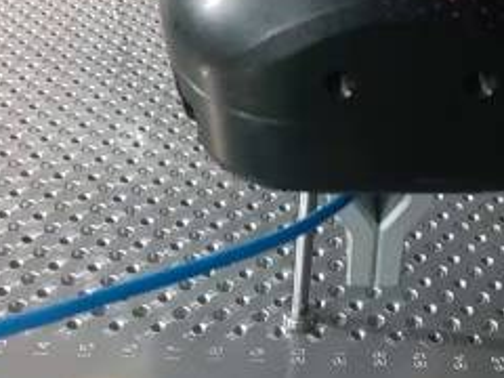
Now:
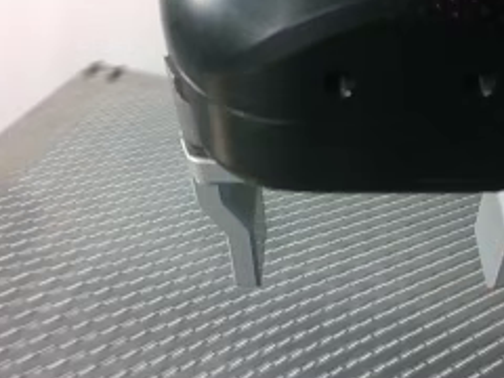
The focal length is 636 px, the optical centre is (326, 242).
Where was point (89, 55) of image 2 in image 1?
out of view
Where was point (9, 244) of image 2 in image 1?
out of view
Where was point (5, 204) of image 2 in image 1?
out of view
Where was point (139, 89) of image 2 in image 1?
out of view
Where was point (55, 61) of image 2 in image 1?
out of view
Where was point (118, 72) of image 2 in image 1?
out of view
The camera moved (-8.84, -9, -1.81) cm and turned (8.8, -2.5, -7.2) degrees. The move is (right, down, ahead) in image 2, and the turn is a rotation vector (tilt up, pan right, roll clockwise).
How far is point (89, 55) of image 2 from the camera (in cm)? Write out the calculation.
In image 1: out of view, so can't triangulate
Depth by eye ≈ 97.9 cm
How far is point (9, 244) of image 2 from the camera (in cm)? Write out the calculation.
In image 1: out of view, so can't triangulate
Depth by eye ≈ 50.5 cm
